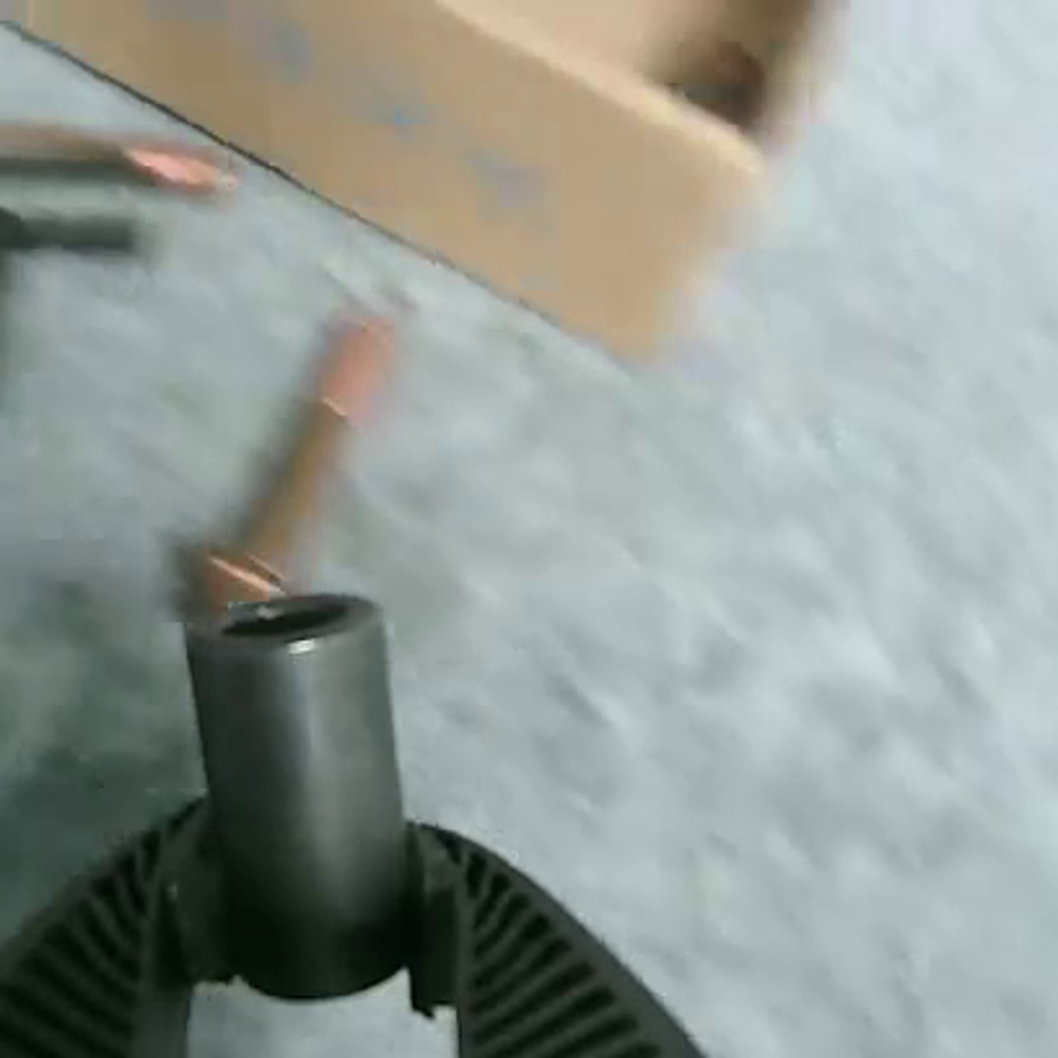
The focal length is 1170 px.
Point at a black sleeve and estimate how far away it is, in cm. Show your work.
Pixel: (299, 753)
Edge pixels: (209, 809), (400, 784)
Size in the image = sqrt((400 - 209)^2 + (809 - 784)^2) = 193 px
True size ≈ 1.8 cm
Distance = focal length * true size / size in the image = 1170 * 1.8 / 193 = 10.9 cm
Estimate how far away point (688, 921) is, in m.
0.183
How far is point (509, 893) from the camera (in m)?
0.111
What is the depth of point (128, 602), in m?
0.188
